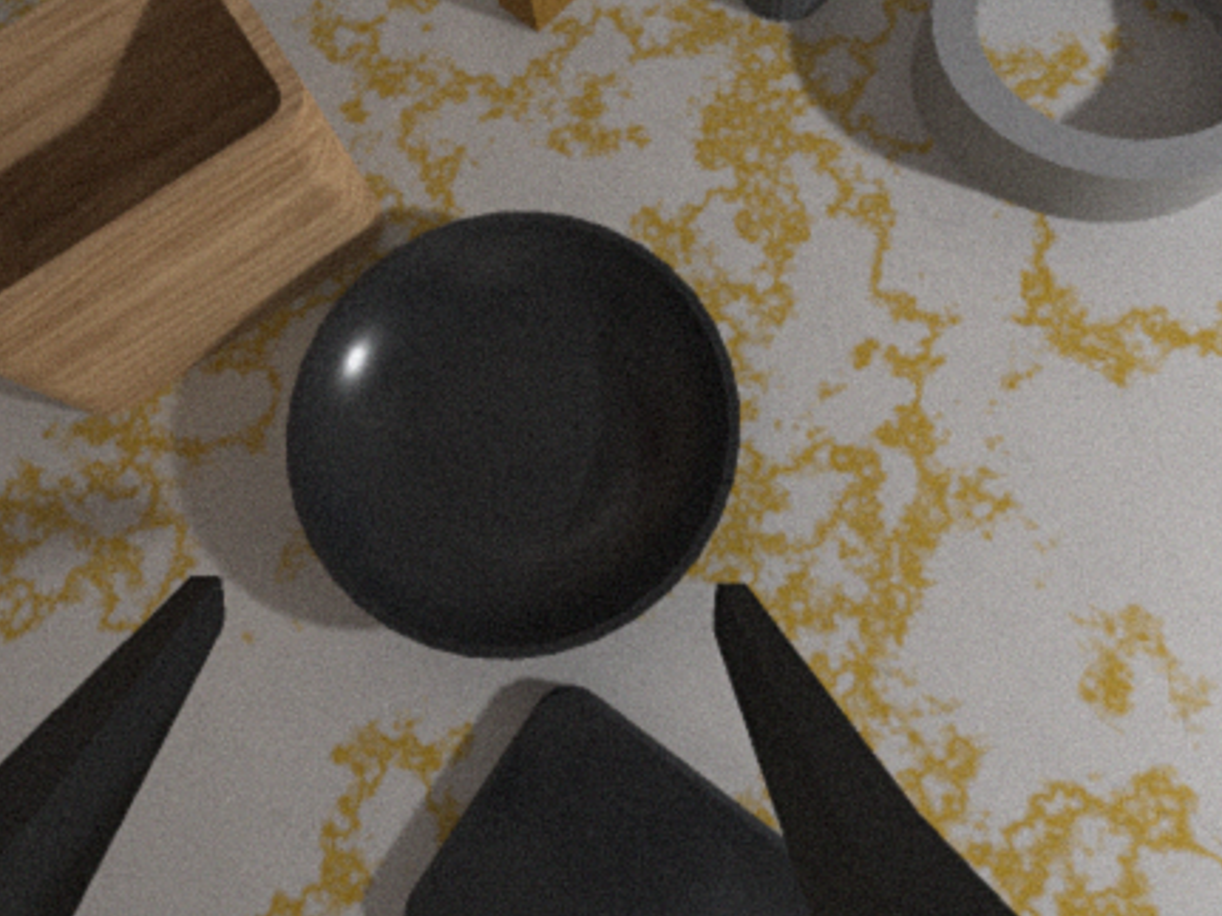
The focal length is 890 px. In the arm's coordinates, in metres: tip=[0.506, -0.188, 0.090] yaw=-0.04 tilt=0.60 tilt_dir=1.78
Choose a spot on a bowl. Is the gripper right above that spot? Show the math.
Bowl: pixel (514, 435)
Spot straight below the gripper: (528, 617)
Gap right in the image ≈ -0.006 m
Gap up in the image ≈ 0.051 m
Image right, in the arm's axes = (cos(yaw), sin(yaw)) = (cos(-0.04), sin(-0.04)) = (0.999, -0.040)
Image up, in the arm's axes = (-sin(yaw), cos(yaw)) = (0.040, 0.999)
Move = gap right × image right + gap up × image up = -0.006 × (0.999, -0.040) + 0.051 × (0.040, 0.999) = (-0.004, 0.051) m
New position = tip + move = (0.506, -0.188) + (-0.004, 0.051) = (0.502, -0.137) m
Distance to move = √((-0.004)² + 0.051²) = 0.051 m
Lined up (within 0.02 m)? 0.051 ≥ 0.02, so no
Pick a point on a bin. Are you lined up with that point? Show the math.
Bin: pixel (94, 151)
Spot straight below the gripper: (528, 617)
Gap right in the image ≈ -0.144 m
Gap up in the image ≈ 0.146 m
Image right, in the arm's axes = (cos(yaw), sin(yaw)) = (cos(-0.04), sin(-0.04)) = (0.999, -0.040)
Image up, in the arm's axes = (-sin(yaw), cos(yaw)) = (0.040, 0.999)
Move = gap right × image right + gap up × image up = -0.144 × (0.999, -0.040) + 0.146 × (0.040, 0.999) = (-0.138, 0.152) m
New position = tip + move = (0.506, -0.188) + (-0.138, 0.152) = (0.368, -0.036) m
Distance to move = √((-0.138)² + 0.152²) = 0.205 m
Lined up (within 0.02 m)? 0.205 ≥ 0.02, so no
